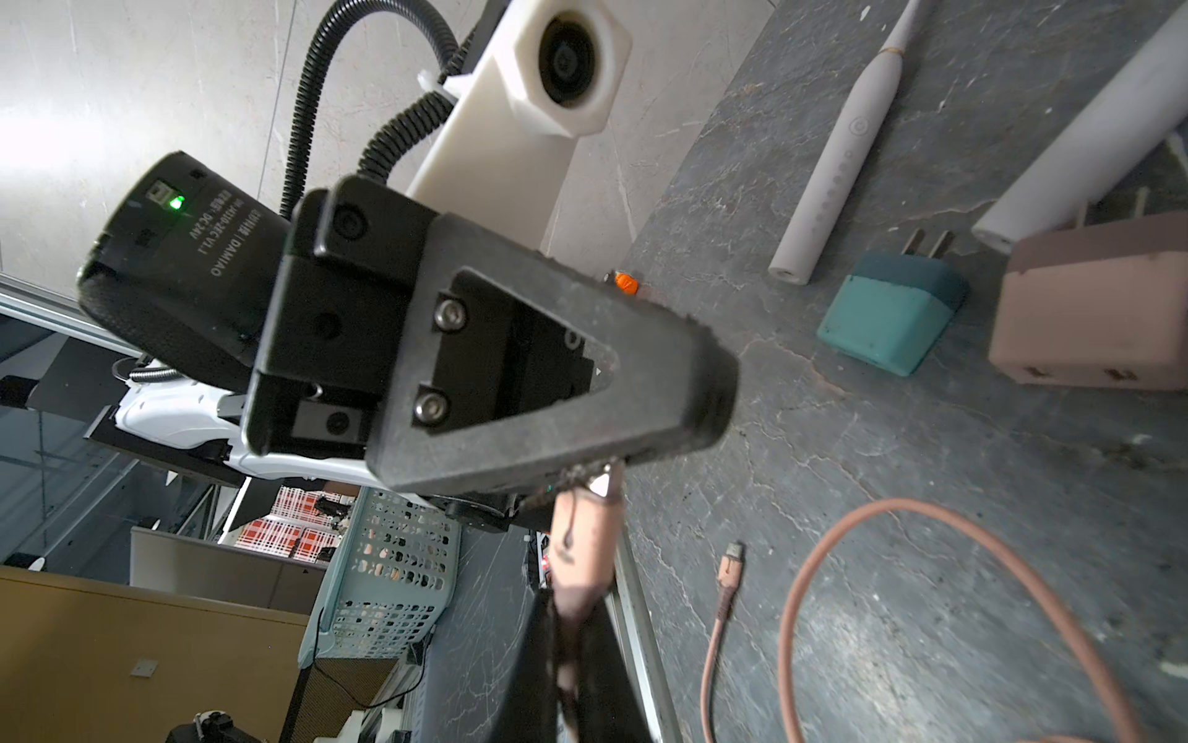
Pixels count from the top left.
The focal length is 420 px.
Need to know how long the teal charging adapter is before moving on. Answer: 0.066 metres
